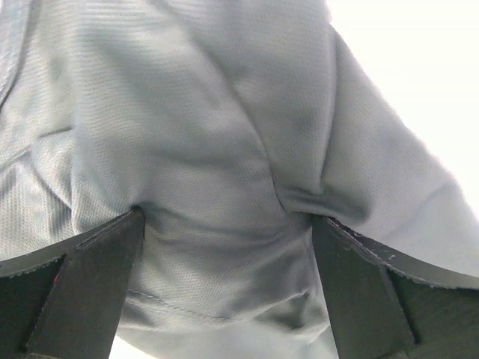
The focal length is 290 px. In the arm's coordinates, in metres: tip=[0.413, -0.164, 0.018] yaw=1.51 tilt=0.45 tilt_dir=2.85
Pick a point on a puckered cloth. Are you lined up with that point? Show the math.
Puckered cloth: pixel (187, 112)
Spot straight below the gripper: (226, 216)
Offset right in the picture ≈ -0.016 m
Offset up in the picture ≈ 0.054 m
Picture right, in the arm's axes = (cos(yaw), sin(yaw)) = (cos(1.51), sin(1.51)) = (0.061, 0.998)
Picture up, in the arm's axes = (-sin(yaw), cos(yaw)) = (-0.998, 0.061)
Move = offset right * picture right + offset up * picture up = -0.016 * (0.061, 0.998) + 0.054 * (-0.998, 0.061) = (-0.055, -0.013) m
New position = tip + move = (0.413, -0.164) + (-0.055, -0.013) = (0.358, -0.177) m
Distance to move = sqrt((-0.055)^2 + (-0.013)^2) = 0.057 m
Lined up (within 0.02 m)? 0.057 >= 0.02, so no
